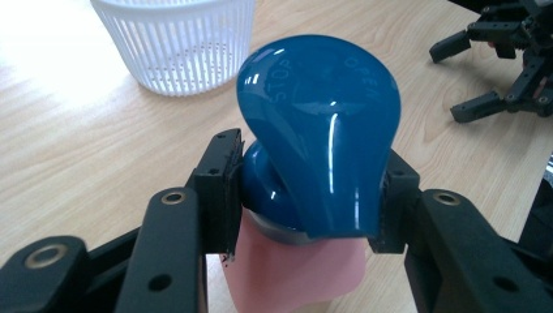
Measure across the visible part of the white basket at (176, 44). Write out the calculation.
Real size ~ 11.7 cm
Edge pixels: (118, 48), (248, 48)
Size in the image = 248 - 118 = 130 px
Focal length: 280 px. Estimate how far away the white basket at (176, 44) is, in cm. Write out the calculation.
Depth = focal length * real size / size in the image = 280 * 11.7 / 130 = 25.2 cm
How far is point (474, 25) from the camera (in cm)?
31.2
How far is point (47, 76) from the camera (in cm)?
28.7
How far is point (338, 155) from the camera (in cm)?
7.1
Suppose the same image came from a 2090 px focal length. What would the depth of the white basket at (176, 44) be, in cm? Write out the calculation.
Depth = focal length * real size / size in the image = 2090 * 11.7 / 130 = 188.1 cm
